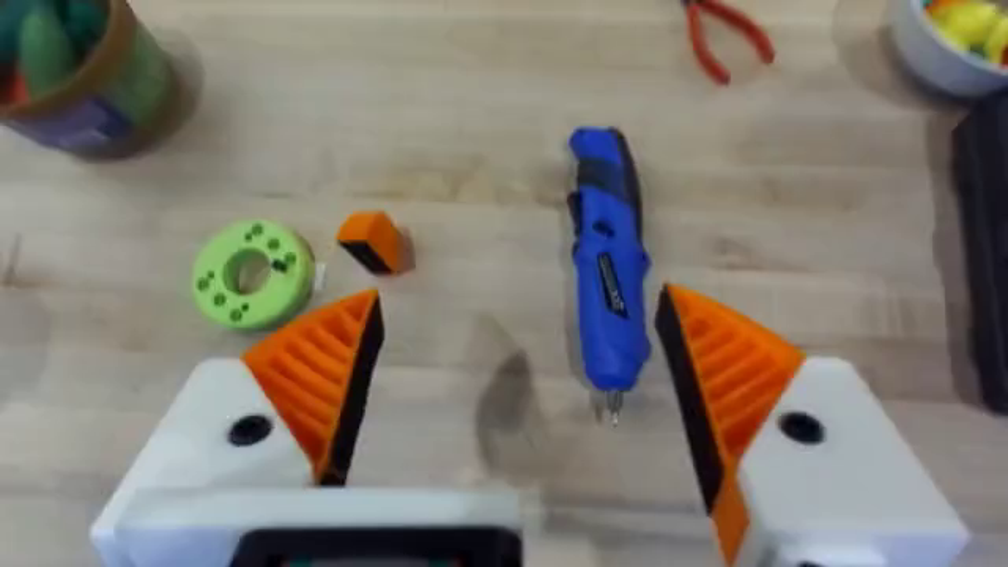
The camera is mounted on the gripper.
Does the blue screwdriver measure less than 0.12 meters from side to side? Answer yes or no. yes
I'd like the real length of the blue screwdriver, please. Answer in m. Looks like 0.202 meters.
depth from camera for the bucket
Answer in m. It's roughly 0.439 meters from the lens.
How far away from the viewer does the white bowl sit? Answer in m. Around 0.426 meters.
